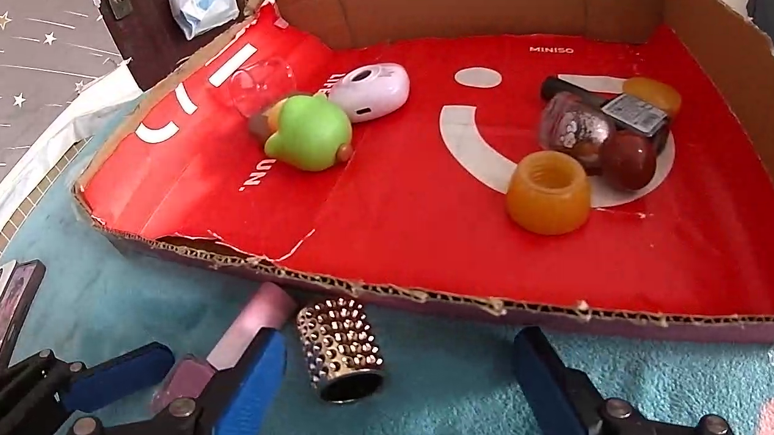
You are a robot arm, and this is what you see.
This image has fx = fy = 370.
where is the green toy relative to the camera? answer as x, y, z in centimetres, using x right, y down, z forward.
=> (-4.5, -4.9, 18.2)
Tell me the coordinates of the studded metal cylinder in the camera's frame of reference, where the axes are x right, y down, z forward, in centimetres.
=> (-1.7, 3.6, 11.0)
